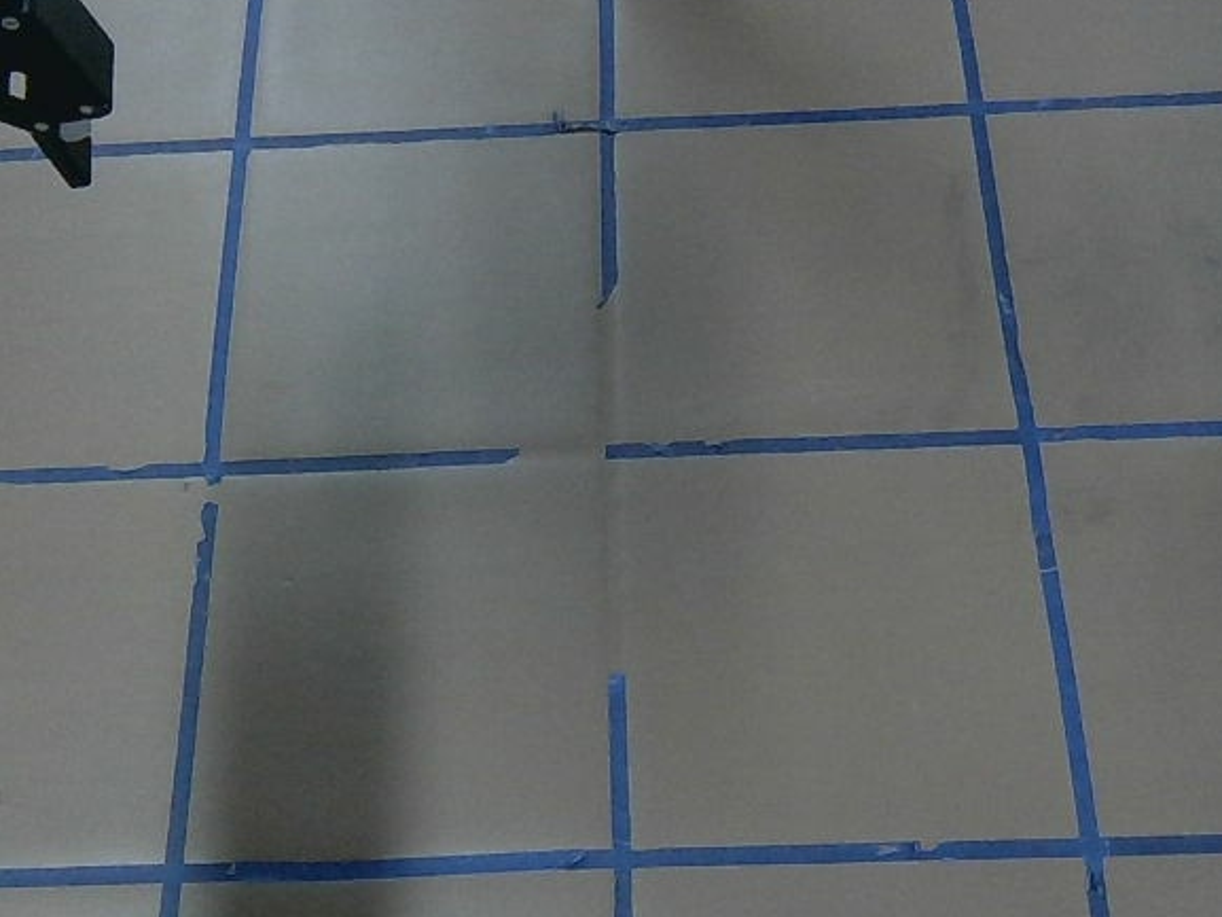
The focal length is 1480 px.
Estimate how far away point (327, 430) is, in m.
0.899
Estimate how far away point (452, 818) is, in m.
0.797
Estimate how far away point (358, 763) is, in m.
0.815
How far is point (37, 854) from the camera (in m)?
0.800
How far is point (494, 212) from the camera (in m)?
0.957
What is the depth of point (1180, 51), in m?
0.982
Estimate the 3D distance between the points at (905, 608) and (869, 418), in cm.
11.9
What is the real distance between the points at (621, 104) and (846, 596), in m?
0.371
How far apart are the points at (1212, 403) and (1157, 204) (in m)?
0.145
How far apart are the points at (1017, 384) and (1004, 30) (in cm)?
26.7
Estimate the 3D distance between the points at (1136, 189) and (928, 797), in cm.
42.0
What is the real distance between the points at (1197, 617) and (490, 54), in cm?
57.8
